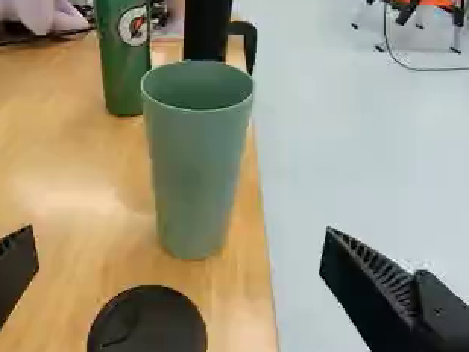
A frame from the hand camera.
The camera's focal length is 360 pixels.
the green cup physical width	6.8 cm
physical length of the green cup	17.9 cm
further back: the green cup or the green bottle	the green bottle
